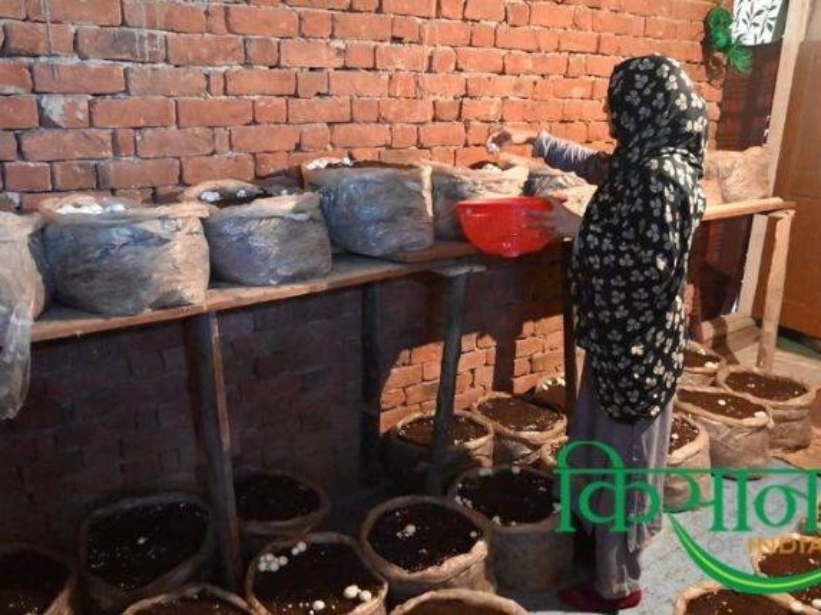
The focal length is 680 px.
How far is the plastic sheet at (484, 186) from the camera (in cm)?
257.8
